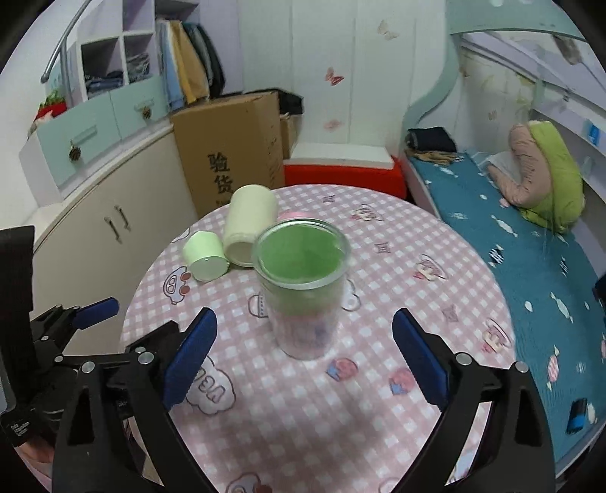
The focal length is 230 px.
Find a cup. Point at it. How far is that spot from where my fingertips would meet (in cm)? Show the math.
Where the fingertips would meet: at (305, 311), depth ≈ 12.9 cm
Cup: at (299, 257), depth ≈ 19.3 cm
Forward = object depth - fingertip depth = 19.3 - 12.9 = 6.4 cm
Right of the fingertips ≈ -0.4 cm
Down from the fingertips ≈ -2.7 cm
Straight-line distance = sqrt(forward^2 + right^2 + down^2) = sqrt(6.4^2 + (-0.4)^2 + (-2.7)^2) = 7.0 cm
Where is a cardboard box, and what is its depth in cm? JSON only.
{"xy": [289, 122], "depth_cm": 125.0}
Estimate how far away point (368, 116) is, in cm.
138.7
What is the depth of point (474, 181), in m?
1.101
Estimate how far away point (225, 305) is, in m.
0.282
